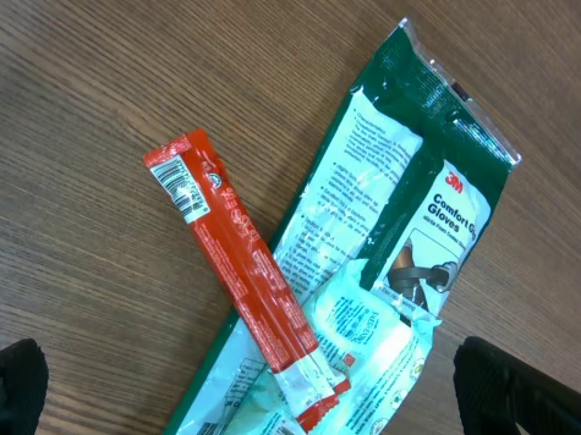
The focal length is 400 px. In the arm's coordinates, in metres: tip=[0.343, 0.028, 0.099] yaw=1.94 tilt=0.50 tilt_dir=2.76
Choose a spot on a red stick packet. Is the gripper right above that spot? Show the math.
Red stick packet: at (185, 164)
Going straight down, the gripper lands at: (171, 265)
Error right in the picture ≈ 0.006 m
Error up in the picture ≈ 0.050 m
Picture right, in the arm's axes = (cos(yaw), sin(yaw)) = (cos(1.94), sin(1.94)) = (-0.361, 0.933)
Picture up, in the arm's axes = (-sin(yaw), cos(yaw)) = (-0.933, -0.361)
Move = error right × picture right + error up × picture up = 0.006 × (-0.361, 0.933) + 0.050 × (-0.933, -0.361) = (-0.049, -0.012) m
Target = tip + move = (0.343, 0.028) + (-0.049, -0.012) = (0.294, 0.016) m
Distance to move = √((-0.049)² + (-0.012)²) = 0.050 m
Lined up (within 0.02 m)? 0.050 ≥ 0.02, so no
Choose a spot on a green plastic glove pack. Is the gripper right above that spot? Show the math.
Green plastic glove pack: at (383, 225)
Going straight down, the gripper lands at: (171, 265)
Error right in the picture ≈ 0.120 m
Error up in the picture ≈ 0.019 m
Picture right, in the arm's axes = (cos(yaw), sin(yaw)) = (cos(1.94), sin(1.94)) = (-0.361, 0.933)
Picture up, in the arm's axes = (-sin(yaw), cos(yaw)) = (-0.933, -0.361)
Move = error right × picture right + error up × picture up = 0.120 × (-0.361, 0.933) + 0.019 × (-0.933, -0.361) = (-0.061, 0.105) m
Target = tip + move = (0.343, 0.028) + (-0.061, 0.105) = (0.282, 0.133) m
Distance to move = √((-0.061)² + 0.105²) = 0.121 m
Lined up (within 0.02 m)? 0.121 ≥ 0.02, so no
